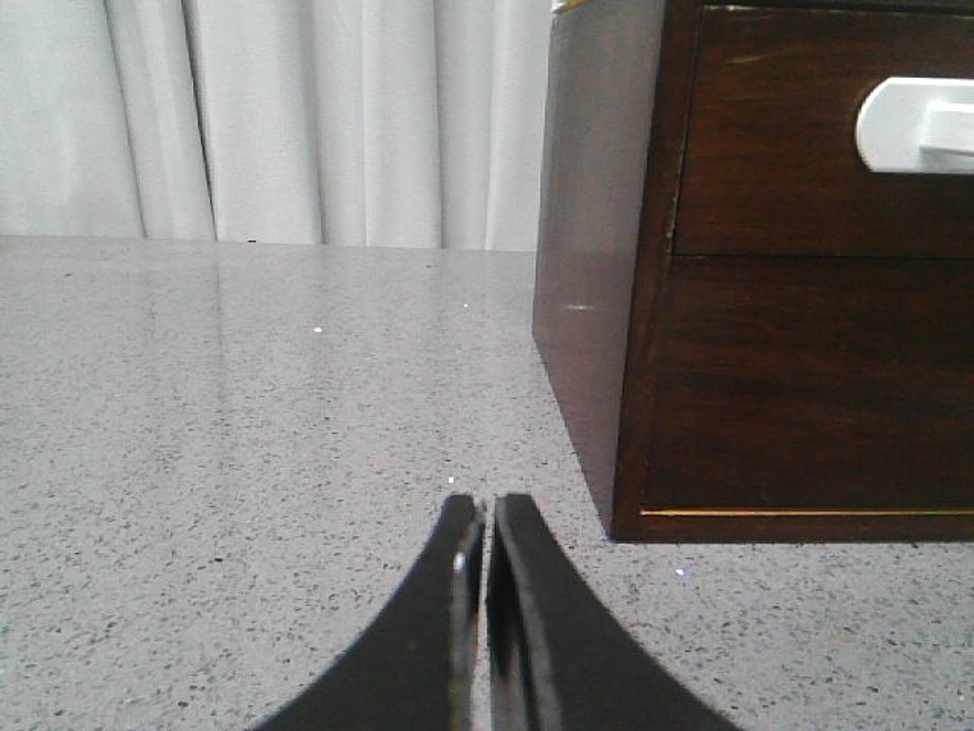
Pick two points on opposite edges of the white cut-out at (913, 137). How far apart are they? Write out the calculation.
Physical size ≈ 3.0 cm
Opposite edges: (913, 172), (915, 77)
Size in the image = √((915 - 913)² + (172 - 77)²) = 95 px
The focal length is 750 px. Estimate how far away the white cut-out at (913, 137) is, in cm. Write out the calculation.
Depth = focal length × physical size / size in the image = 750 × 3.0 / 95 = 23.7 cm
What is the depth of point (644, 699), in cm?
6.5
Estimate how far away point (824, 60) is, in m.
0.24
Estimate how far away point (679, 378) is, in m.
0.27
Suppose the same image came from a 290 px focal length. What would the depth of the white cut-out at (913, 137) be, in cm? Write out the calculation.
Depth = focal length × physical size / size in the image = 290 × 3.0 / 95 = 9.2 cm
